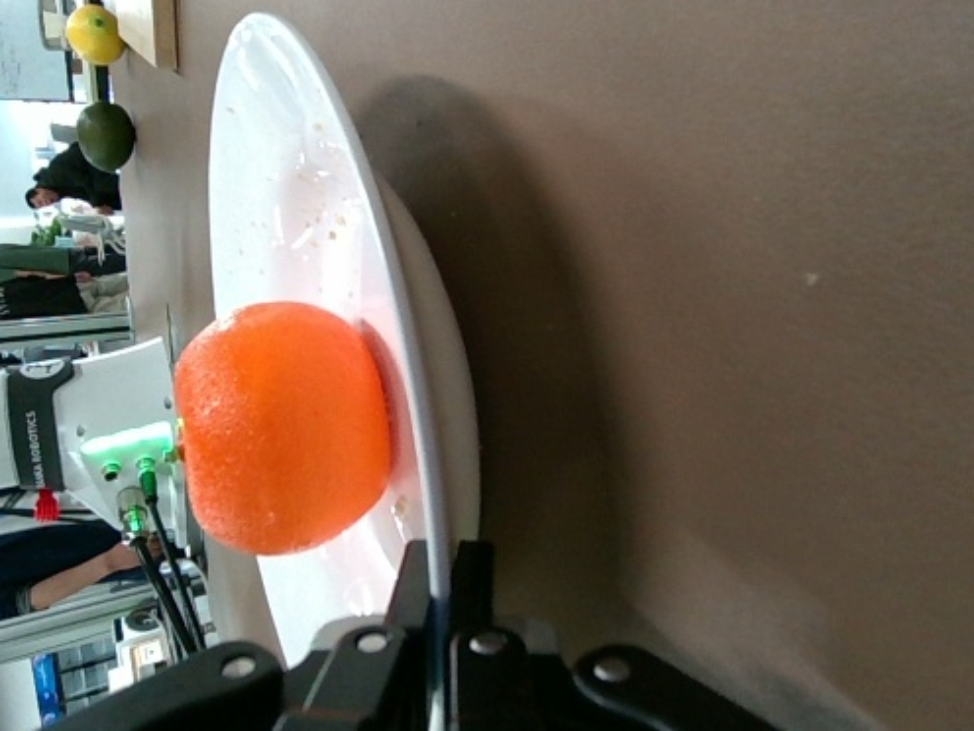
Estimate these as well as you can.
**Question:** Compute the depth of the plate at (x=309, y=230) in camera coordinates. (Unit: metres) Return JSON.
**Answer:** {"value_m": 0.261}

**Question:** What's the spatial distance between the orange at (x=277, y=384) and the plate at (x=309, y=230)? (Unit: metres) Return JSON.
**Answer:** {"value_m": 0.084}

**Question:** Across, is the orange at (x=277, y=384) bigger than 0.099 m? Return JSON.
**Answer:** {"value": false}

